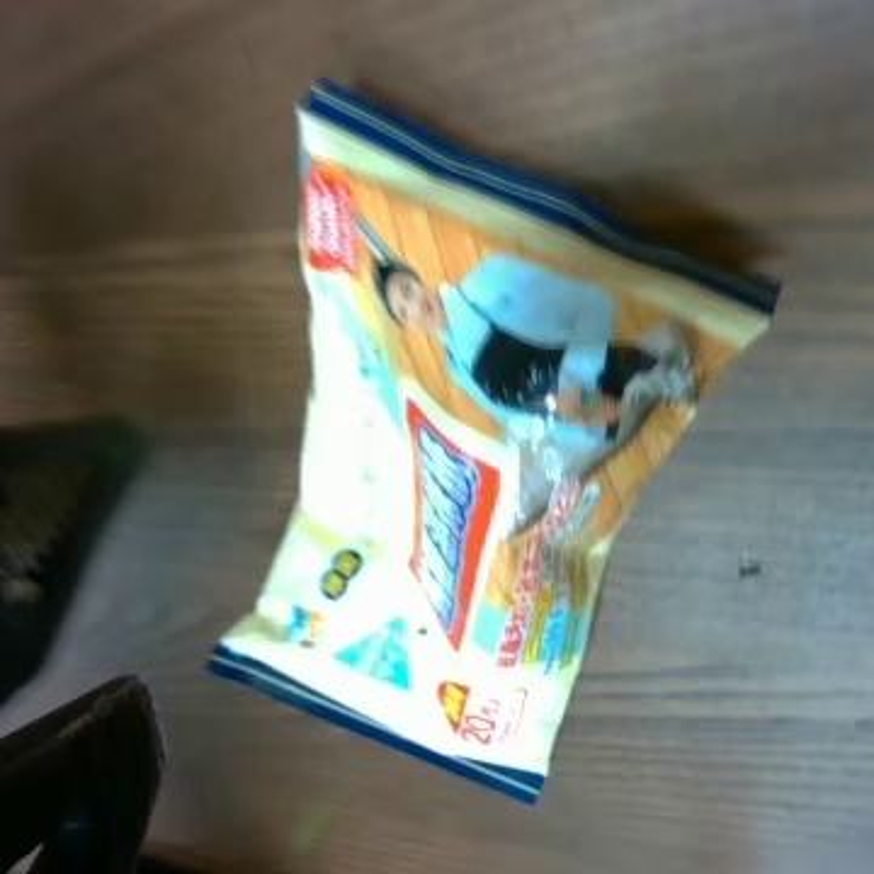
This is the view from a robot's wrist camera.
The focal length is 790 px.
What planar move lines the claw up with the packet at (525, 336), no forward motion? Jog 0.4 cm left and 1.1 cm up.
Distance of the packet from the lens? The packet sits about 19.9 cm away.
